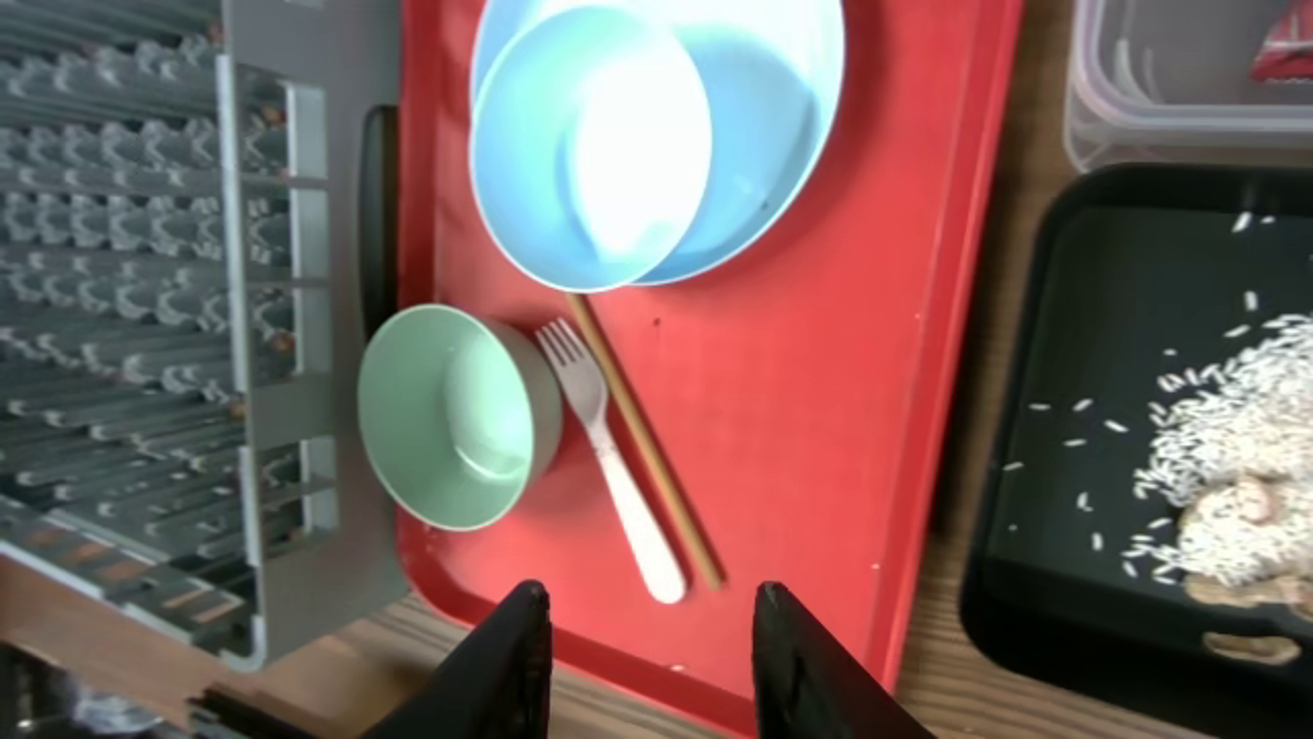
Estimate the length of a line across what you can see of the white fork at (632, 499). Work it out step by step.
Actual size ≈ 16.1 cm
Edges: (554, 321), (677, 601)
Size in the image = √((677 − 554)² + (601 − 321)²) = 306 px
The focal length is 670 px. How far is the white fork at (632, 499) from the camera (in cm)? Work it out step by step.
Depth = focal length × actual size ÷ size in the image = 670 × 16.1 ÷ 306 = 35.3 cm
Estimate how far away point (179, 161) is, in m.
0.457
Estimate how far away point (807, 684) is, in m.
0.065
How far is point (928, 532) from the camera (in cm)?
29.3
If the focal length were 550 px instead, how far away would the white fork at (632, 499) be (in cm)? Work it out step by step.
Depth = focal length × actual size ÷ size in the image = 550 × 16.1 ÷ 306 = 28.9 cm
